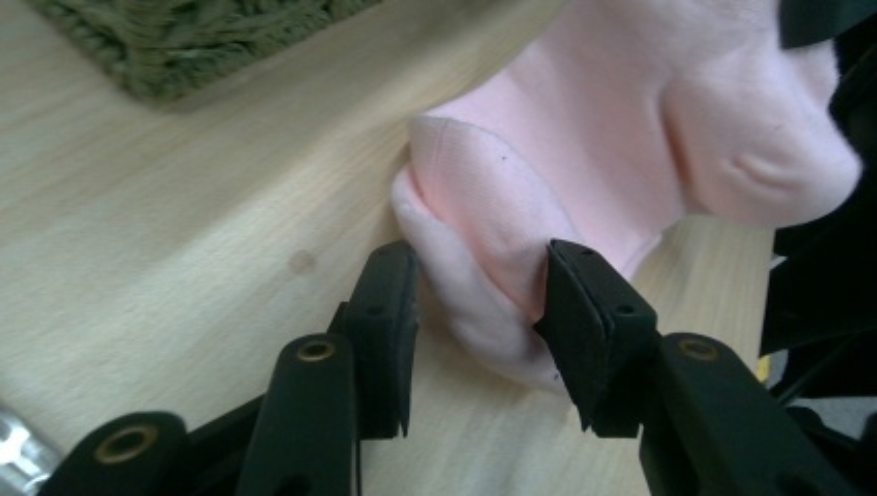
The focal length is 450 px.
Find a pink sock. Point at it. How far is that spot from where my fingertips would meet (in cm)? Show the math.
Where the fingertips would meet: at (477, 278), depth: about 11.4 cm
Pink sock: at (621, 125), depth: about 12.7 cm
Ahead = object depth - fingertip depth = 12.7 - 11.4 = 1.3 cm
Right of the fingertips: about 4.2 cm
Down from the fingertips: about -4.3 cm
Total distance = sqrt(ahead^2 + right^2 + down^2) = sqrt(1.3^2 + 4.2^2 + (-4.3)^2) = 6.1 cm
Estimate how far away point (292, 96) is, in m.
0.122
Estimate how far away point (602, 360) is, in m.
0.070
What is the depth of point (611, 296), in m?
0.074
